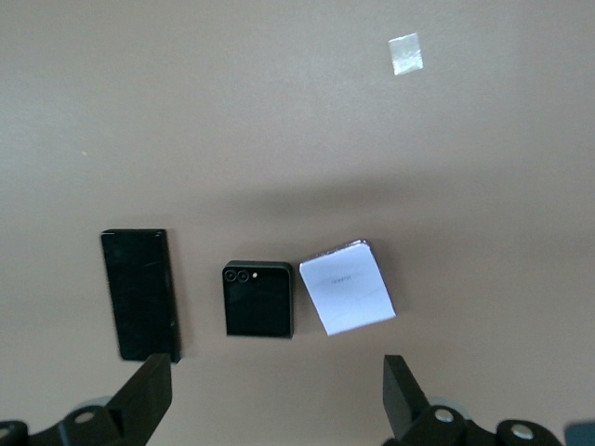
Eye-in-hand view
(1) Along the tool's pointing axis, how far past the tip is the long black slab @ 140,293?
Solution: It's 0.223 m.
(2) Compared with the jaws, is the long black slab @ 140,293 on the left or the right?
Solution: Left, I think.
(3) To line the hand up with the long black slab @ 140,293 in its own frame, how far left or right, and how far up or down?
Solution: Move the gripper 0.163 m left and 0.029 m down.
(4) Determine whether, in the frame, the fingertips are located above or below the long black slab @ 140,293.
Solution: In the frame, the fingertips are below the long black slab @ 140,293.
